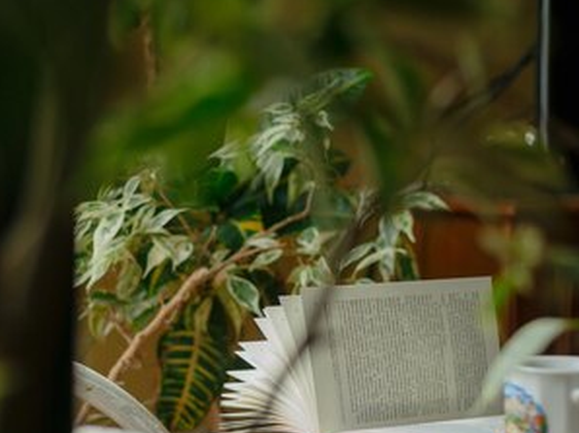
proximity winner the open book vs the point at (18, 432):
point at (18, 432)
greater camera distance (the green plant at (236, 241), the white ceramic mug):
green plant
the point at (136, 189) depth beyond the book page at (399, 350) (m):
0.26
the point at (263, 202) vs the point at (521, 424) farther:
point at (263, 202)
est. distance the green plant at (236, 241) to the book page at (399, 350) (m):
0.27
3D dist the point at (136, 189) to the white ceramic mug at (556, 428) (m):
0.59
